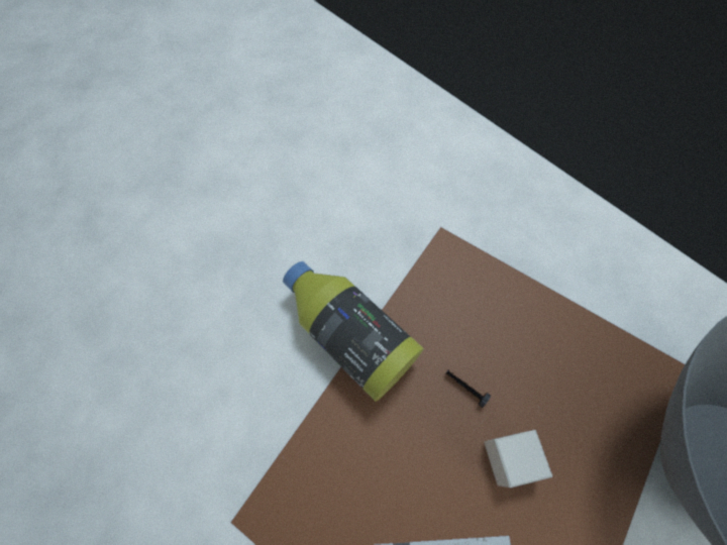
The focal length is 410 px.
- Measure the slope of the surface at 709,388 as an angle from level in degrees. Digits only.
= 60
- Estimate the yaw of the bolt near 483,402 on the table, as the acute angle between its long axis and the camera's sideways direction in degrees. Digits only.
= 39
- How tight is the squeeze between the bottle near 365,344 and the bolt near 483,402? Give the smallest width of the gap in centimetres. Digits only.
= 3
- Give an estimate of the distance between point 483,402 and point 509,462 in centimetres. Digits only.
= 6
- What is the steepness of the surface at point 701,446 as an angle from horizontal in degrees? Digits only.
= 0
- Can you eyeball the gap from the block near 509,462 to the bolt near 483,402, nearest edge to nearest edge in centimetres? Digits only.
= 3
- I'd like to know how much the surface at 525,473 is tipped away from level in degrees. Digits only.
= 0
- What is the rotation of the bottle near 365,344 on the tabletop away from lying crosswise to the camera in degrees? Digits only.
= 45
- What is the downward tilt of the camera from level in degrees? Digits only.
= 65
